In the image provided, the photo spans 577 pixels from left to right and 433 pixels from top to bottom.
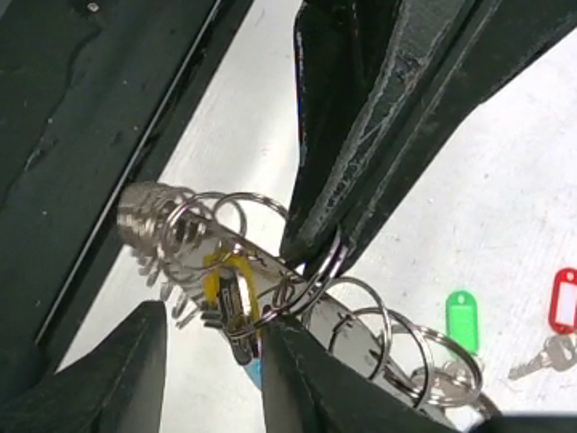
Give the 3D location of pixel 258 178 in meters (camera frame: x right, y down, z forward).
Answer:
(-0.022, -0.027, 0.460)

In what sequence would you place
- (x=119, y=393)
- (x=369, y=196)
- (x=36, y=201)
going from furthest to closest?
(x=36, y=201), (x=369, y=196), (x=119, y=393)

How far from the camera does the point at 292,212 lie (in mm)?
142

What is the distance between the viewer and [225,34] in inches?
18.75

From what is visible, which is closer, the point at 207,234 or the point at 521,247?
the point at 207,234

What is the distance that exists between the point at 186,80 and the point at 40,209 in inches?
5.59

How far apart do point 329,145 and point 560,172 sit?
403 millimetres

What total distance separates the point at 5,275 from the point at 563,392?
405 millimetres

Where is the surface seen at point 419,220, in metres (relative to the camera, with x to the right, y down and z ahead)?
(0.094, 0.003, 0.472)

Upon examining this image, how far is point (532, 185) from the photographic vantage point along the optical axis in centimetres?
49.0

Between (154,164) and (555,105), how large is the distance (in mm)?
307

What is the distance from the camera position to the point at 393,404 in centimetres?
8.8

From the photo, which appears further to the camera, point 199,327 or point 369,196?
point 199,327

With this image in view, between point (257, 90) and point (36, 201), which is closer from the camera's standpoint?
point (36, 201)

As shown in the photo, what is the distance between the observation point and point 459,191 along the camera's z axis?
0.481 meters

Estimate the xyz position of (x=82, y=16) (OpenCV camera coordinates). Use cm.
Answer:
(-15.2, -14.7, 45.8)

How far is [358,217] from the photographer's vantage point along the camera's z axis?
0.131m

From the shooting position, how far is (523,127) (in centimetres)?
49.7

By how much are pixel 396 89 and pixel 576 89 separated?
17.16 inches

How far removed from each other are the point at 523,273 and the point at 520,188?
0.208 ft

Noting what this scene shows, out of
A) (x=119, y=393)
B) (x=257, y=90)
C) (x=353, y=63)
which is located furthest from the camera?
(x=257, y=90)

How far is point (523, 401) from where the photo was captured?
462 millimetres

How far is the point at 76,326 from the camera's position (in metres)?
0.427
